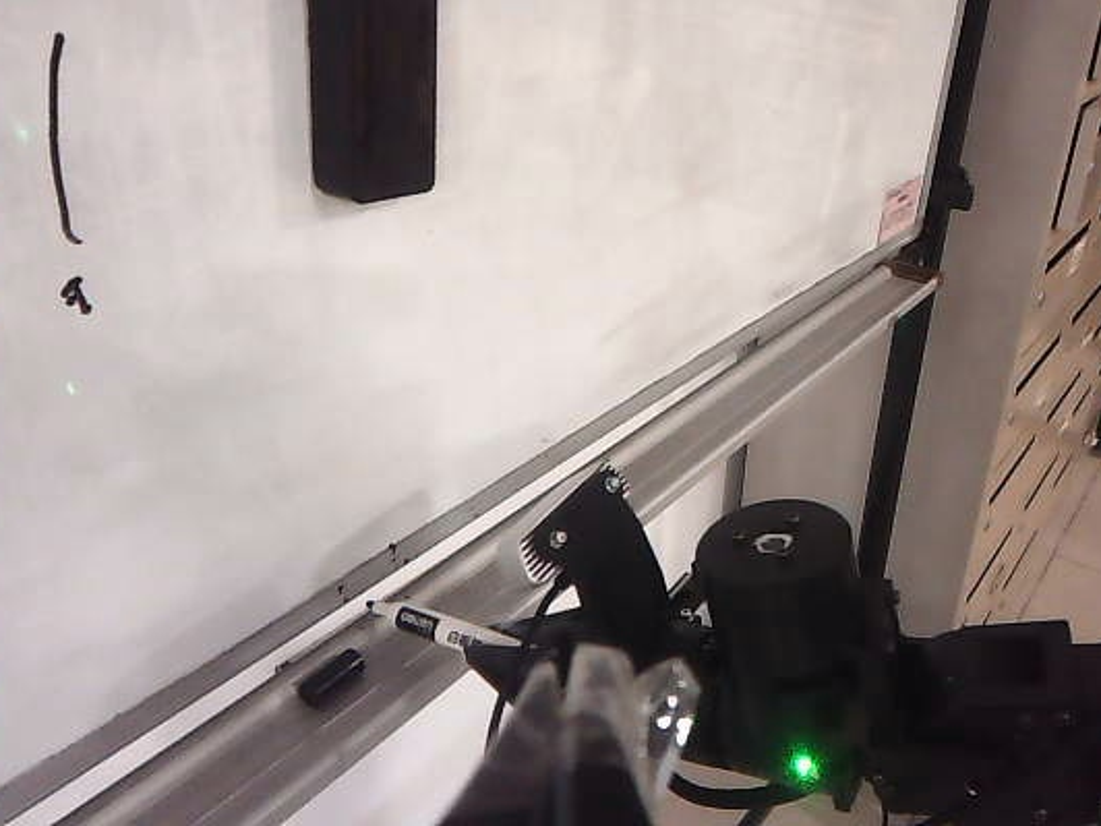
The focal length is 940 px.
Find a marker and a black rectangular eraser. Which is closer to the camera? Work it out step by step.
Marker: at (431, 626), depth ≈ 50.5 cm
Black rectangular eraser: at (371, 46), depth ≈ 39.6 cm
Depths: 39.6 < 50.5
Closer to the camera: black rectangular eraser
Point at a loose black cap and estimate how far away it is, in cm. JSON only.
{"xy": [330, 673], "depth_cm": 49.4}
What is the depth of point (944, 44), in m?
1.06
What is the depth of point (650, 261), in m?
0.68
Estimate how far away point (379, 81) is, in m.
0.40
